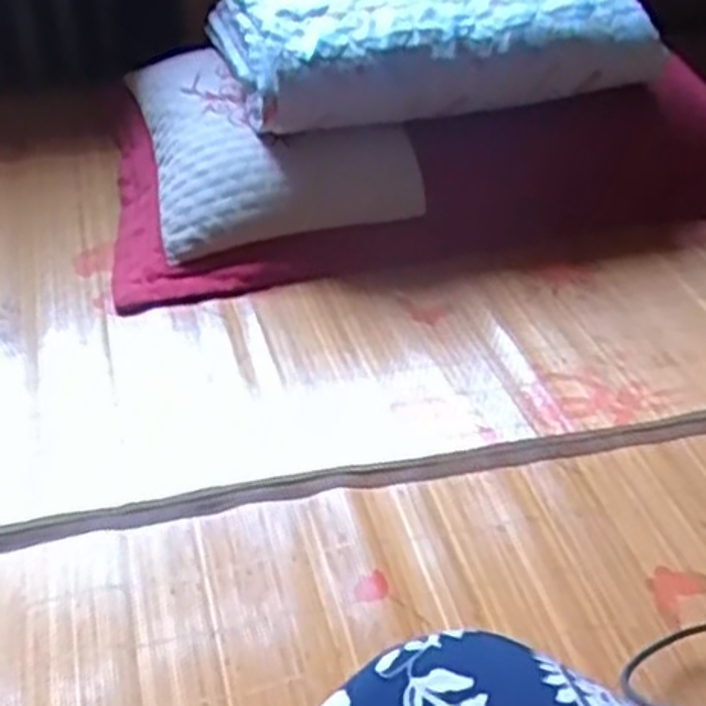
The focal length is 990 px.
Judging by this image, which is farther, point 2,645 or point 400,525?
point 400,525

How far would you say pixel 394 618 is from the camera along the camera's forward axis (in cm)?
66.2

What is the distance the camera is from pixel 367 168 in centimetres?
111.1

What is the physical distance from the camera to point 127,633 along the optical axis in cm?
64.5

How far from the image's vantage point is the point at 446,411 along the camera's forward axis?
2.850ft

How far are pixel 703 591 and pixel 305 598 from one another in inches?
11.24

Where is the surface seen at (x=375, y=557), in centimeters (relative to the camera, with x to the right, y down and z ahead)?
(1.6, 14.6, 70.3)

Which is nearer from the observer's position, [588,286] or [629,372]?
[629,372]

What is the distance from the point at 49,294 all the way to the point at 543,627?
0.623 m

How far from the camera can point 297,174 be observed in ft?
3.561

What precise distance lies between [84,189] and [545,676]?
93.9 centimetres

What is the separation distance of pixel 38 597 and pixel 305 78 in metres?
0.620

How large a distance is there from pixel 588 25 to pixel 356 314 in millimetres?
516

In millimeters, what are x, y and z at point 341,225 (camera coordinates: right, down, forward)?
(-13, -143, 1125)

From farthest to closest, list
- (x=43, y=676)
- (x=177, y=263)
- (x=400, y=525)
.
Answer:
(x=177, y=263) → (x=400, y=525) → (x=43, y=676)

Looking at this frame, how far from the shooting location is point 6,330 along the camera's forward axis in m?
0.976

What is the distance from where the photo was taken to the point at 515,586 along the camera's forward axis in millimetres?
691

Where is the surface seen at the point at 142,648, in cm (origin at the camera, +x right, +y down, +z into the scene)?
(-13.6, 19.1, 63.5)

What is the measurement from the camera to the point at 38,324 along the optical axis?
3.212 ft

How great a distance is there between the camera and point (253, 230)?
1072mm

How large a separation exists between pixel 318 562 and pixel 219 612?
0.080m

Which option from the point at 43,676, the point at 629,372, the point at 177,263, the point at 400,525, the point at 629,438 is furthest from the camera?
the point at 177,263

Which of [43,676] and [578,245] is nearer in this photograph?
[43,676]
